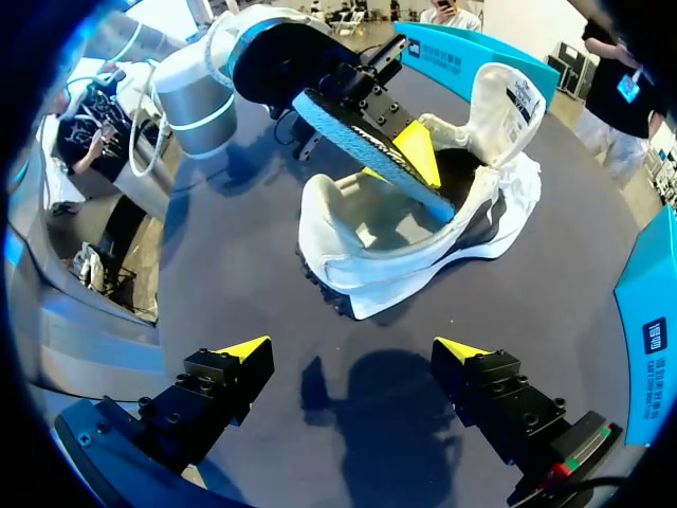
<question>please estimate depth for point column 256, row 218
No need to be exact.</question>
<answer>26 cm.</answer>
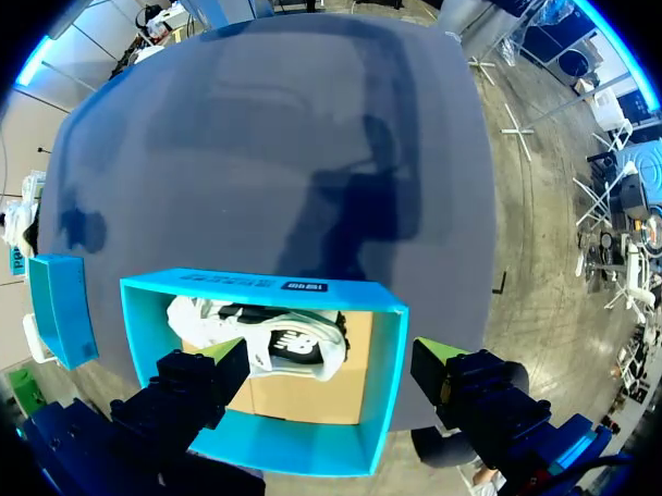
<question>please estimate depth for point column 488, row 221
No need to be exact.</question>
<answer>36 cm.</answer>
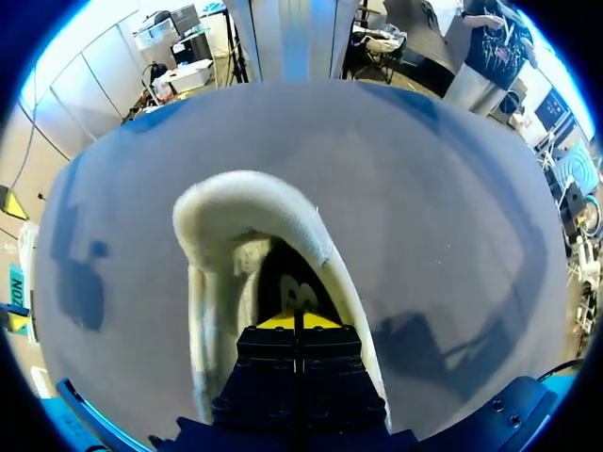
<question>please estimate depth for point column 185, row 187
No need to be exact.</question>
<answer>19 cm.</answer>
